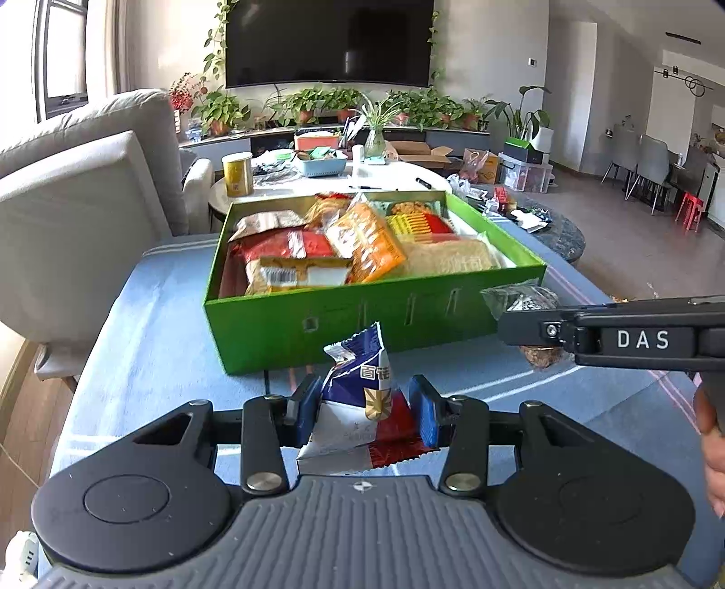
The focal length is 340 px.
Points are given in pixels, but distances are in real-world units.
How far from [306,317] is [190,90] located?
233.5 centimetres

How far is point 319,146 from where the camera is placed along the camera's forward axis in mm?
1153

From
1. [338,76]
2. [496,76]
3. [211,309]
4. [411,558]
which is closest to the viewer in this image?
[411,558]

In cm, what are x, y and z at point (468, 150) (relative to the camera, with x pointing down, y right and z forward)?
(-124.3, 85.6, 246.2)

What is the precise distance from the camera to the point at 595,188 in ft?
10.094

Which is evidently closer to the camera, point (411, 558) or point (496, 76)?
point (411, 558)

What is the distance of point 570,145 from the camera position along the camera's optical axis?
3281 mm

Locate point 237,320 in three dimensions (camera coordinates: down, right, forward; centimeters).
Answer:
(1.0, -8.3, 21.6)

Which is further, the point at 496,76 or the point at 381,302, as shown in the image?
the point at 496,76

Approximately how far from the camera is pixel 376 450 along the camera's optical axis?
0.395 ft

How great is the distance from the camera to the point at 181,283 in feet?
1.117

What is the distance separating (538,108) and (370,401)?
3664 millimetres

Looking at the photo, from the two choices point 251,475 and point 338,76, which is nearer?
point 251,475

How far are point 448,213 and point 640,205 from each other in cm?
423.7

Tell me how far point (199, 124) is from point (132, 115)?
6.194 feet

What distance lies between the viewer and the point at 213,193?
0.892 m

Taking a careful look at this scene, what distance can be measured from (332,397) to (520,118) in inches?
131.48

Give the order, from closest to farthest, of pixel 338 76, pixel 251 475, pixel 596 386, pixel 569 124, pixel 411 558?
1. pixel 411 558
2. pixel 251 475
3. pixel 596 386
4. pixel 338 76
5. pixel 569 124

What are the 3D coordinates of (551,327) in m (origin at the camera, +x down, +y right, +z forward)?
(0.009, 0.076, 0.122)

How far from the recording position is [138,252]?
1.558 feet

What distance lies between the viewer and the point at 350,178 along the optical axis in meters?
0.993

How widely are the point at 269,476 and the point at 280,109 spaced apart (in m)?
2.476

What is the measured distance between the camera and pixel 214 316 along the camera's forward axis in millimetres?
209
